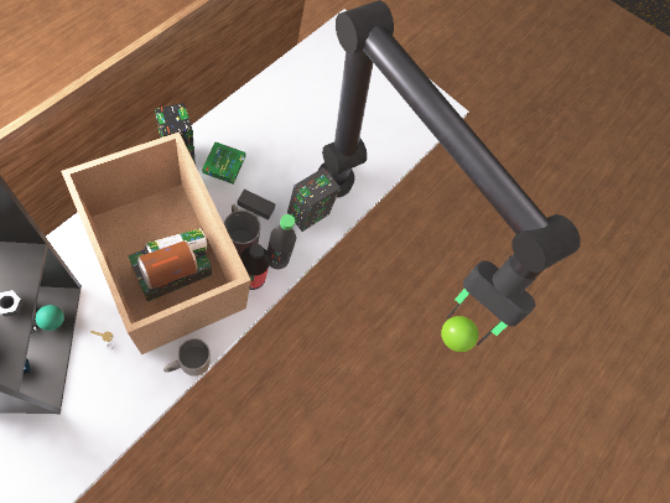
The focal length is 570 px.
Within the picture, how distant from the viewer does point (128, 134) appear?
1.606 meters

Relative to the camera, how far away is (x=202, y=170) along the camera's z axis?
1455mm

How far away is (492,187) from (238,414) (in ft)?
4.320

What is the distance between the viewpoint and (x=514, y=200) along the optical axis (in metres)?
1.007

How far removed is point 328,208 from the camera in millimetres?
1443

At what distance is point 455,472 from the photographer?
203.5 cm

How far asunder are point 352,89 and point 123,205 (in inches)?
25.16

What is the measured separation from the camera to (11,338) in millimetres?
972

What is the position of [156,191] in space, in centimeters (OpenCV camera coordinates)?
(-44.9, -15.1, 141.5)

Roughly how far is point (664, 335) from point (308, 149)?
176.7cm

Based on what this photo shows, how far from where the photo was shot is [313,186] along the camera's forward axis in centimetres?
134.2

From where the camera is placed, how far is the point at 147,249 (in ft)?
4.043

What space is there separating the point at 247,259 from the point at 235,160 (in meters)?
0.346

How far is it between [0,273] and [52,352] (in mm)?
293

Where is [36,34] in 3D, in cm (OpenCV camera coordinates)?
(-126.4, -92.1, 235.7)

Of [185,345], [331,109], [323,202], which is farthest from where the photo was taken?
[331,109]

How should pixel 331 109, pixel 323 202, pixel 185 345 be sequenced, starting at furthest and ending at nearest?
pixel 331 109 > pixel 323 202 > pixel 185 345

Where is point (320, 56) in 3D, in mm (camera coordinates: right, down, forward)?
(-44, -577, 1678)

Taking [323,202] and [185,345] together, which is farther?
[323,202]

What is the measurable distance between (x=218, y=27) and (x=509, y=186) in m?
0.999

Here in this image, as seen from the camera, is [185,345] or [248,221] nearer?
[185,345]

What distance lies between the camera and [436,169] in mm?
2484
